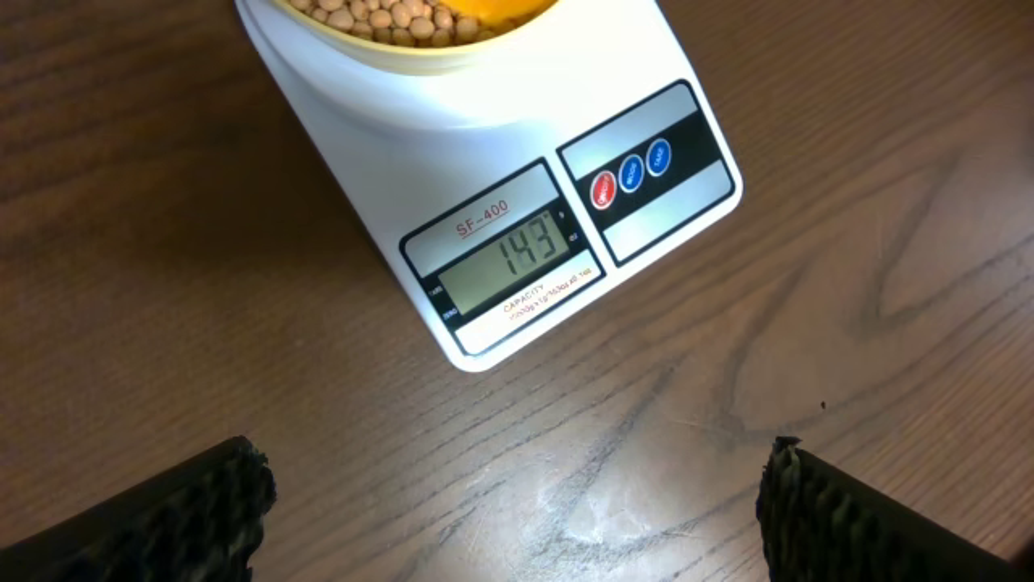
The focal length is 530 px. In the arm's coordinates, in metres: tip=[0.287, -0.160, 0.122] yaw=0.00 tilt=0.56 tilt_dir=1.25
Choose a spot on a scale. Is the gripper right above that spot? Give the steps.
Scale: at (533, 168)
Going straight down, the gripper lands at: (458, 391)
Error right in the image ≈ 0.026 m
Error up in the image ≈ 0.090 m
Image right, in the arm's axes = (cos(yaw), sin(yaw)) = (cos(0.00), sin(0.00)) = (1.000, 0.000)
Image up, in the arm's axes = (-sin(yaw), cos(yaw)) = (0.000, 1.000)
Move = error right × image right + error up × image up = 0.026 × (1.000, 0.000) + 0.090 × (0.000, 1.000) = (0.026, 0.090) m
New position = tip + move = (0.287, -0.160) + (0.026, 0.090) = (0.313, -0.070) m
Length of the move = √(0.026² + 0.090²) = 0.094 m
Lined up (within 0.02 m)? 0.094 ≥ 0.02, so no
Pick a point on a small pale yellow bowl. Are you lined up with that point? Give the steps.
Small pale yellow bowl: at (399, 59)
Going straight down, the gripper lands at: (458, 391)
Error right in the image ≈ -0.026 m
Error up in the image ≈ 0.112 m
Image right, in the arm's axes = (cos(yaw), sin(yaw)) = (cos(0.00), sin(0.00)) = (1.000, 0.000)
Image up, in the arm's axes = (-sin(yaw), cos(yaw)) = (0.000, 1.000)
Move = error right × image right + error up × image up = -0.026 × (1.000, 0.000) + 0.112 × (0.000, 1.000) = (-0.026, 0.112) m
New position = tip + move = (0.287, -0.160) + (-0.026, 0.112) = (0.261, -0.048) m
Length of the move = √((-0.026)² + 0.112²) = 0.115 m
Lined up (within 0.02 m)? 0.115 ≥ 0.02, so no
